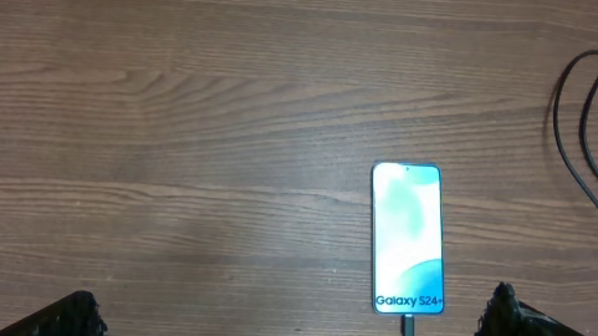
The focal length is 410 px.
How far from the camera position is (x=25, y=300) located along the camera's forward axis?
39.4 cm

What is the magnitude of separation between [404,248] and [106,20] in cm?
41.5

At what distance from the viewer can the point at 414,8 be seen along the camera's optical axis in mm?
489

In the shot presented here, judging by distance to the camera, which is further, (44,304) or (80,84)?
(80,84)

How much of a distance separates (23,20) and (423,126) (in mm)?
463

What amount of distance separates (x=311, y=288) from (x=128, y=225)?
7.88 inches

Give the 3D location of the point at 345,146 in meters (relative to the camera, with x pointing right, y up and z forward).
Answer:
(0.051, 0.024, 0.451)

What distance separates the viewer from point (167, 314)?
0.404m

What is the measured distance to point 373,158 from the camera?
451 millimetres

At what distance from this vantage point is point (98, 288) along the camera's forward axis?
40.2 cm

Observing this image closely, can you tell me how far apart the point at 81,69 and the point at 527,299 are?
0.551 m

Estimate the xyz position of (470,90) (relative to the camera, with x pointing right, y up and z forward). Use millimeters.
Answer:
(203, 92, 477)

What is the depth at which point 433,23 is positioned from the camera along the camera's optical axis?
0.488 metres

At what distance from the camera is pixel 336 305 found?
42.0cm

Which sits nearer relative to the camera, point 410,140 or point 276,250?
point 276,250

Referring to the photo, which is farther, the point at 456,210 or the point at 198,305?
the point at 456,210

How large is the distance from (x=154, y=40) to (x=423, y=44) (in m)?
0.311

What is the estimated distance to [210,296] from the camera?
411 millimetres

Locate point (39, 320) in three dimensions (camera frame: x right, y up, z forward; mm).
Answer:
(-49, -29, 75)

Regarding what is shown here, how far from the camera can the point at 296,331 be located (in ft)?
1.353

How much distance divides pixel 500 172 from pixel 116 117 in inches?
17.05
